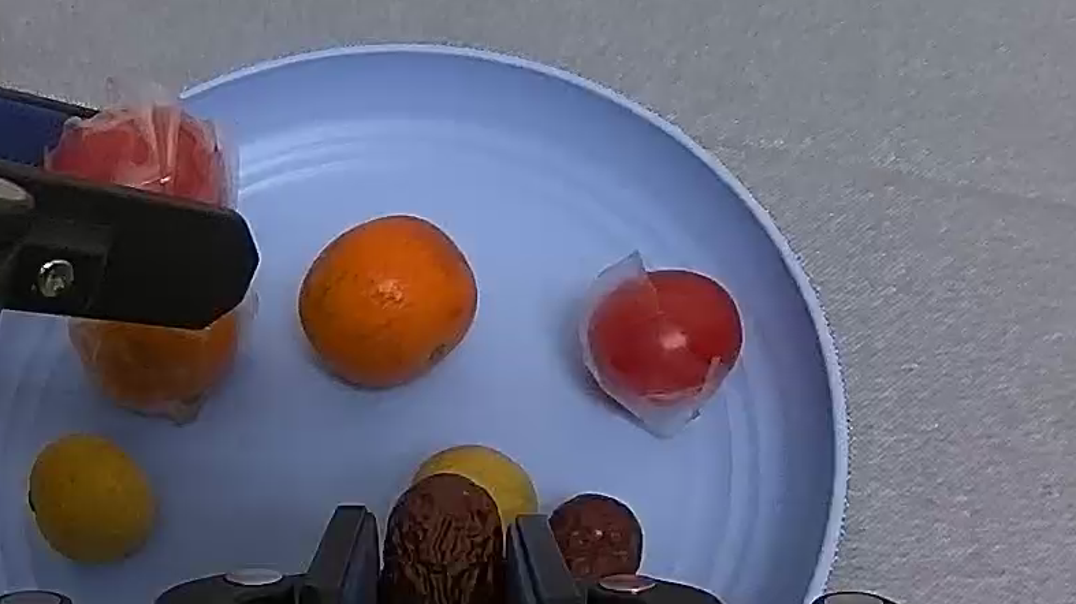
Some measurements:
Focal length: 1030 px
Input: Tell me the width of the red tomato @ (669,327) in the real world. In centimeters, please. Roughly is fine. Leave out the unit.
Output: 3
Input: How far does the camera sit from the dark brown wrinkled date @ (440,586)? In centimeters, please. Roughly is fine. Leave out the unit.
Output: 13
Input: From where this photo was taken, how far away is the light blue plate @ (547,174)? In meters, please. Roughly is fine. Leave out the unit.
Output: 0.25
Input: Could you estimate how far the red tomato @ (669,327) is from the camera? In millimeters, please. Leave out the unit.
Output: 207
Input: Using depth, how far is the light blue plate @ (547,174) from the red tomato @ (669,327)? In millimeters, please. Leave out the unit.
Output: 59
